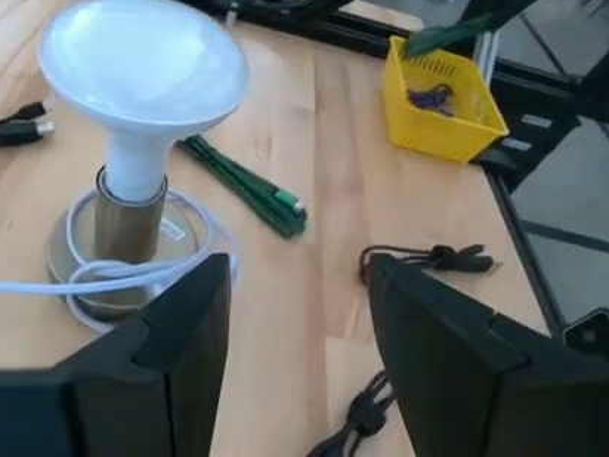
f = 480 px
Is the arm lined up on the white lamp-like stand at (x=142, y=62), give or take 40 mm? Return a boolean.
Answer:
False
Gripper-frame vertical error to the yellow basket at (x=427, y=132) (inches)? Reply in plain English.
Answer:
In the tool frame, the vertical correction needed to align with the yellow basket at (x=427, y=132) is 2.0 in down.
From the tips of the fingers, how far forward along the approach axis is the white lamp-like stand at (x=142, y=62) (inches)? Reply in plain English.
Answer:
The gripper's remaining advance to be level with the white lamp-like stand at (x=142, y=62) is 4.6 in.
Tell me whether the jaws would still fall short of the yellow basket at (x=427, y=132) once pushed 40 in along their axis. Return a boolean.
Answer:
False
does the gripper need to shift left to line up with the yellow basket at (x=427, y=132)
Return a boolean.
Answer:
False
